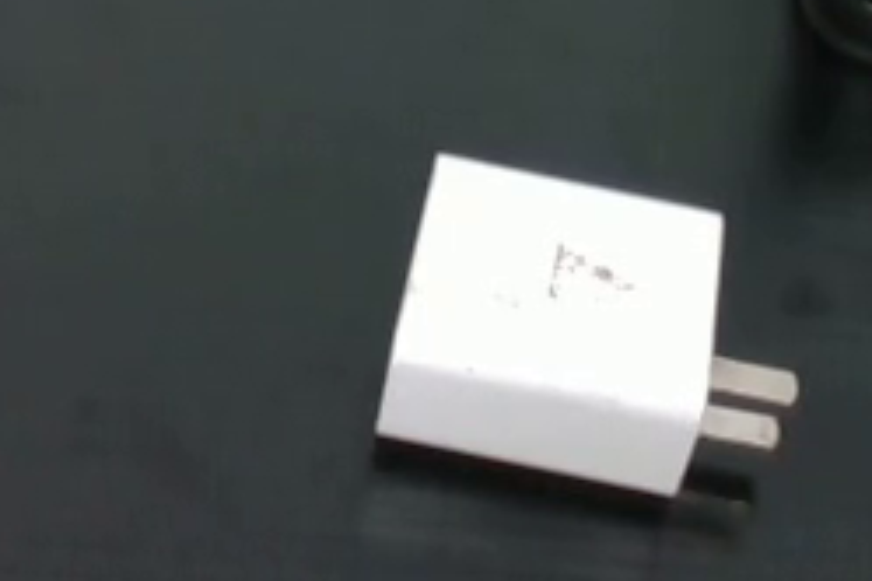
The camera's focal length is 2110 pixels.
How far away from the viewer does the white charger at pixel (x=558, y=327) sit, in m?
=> Maybe 0.358 m.
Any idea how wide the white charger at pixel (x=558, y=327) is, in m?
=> Around 0.050 m across.
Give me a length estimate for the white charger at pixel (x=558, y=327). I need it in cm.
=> 7.1 cm.
